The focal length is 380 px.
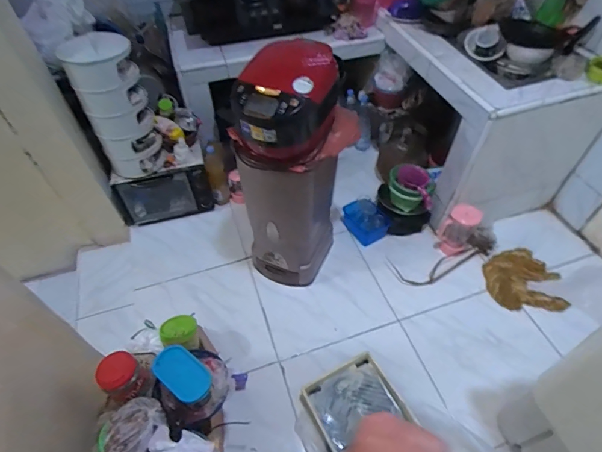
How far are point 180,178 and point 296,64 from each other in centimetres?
86.6

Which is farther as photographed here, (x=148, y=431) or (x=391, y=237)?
(x=391, y=237)

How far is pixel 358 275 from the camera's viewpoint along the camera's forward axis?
1669mm

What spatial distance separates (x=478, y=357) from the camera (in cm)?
143.3

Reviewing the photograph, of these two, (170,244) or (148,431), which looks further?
(170,244)

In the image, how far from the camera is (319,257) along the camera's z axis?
1623 mm

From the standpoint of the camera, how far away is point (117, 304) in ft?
5.538

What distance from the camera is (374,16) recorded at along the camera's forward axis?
1.935m

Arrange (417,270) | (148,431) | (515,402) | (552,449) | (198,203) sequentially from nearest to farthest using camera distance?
(148,431) < (552,449) < (515,402) < (417,270) < (198,203)

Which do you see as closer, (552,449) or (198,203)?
(552,449)

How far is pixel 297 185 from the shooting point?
4.137ft

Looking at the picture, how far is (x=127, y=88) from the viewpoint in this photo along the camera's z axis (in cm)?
145.6

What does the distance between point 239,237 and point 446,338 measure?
96.9 cm

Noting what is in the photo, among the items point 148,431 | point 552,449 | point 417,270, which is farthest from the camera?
point 417,270

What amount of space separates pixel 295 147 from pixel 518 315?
113.8 centimetres

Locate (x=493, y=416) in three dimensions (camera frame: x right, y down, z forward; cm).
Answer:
(64.7, 63.9, 127.2)

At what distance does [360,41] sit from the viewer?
1829 mm

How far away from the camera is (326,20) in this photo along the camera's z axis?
6.621ft

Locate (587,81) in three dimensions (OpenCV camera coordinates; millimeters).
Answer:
(1039, -524, 1370)

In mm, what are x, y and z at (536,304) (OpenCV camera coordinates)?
(953, 319, 1534)

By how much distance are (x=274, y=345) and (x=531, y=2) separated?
5.936 feet

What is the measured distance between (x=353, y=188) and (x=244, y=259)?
0.744m

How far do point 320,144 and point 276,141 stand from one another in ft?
0.620
